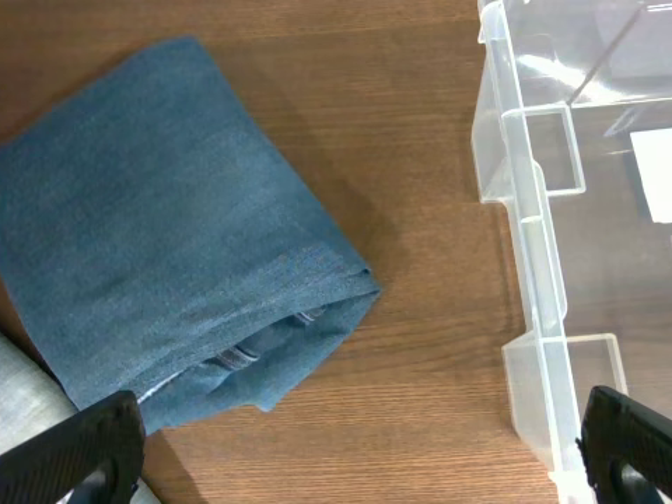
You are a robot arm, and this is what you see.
| the blue cloth - width | 190 millimeters |
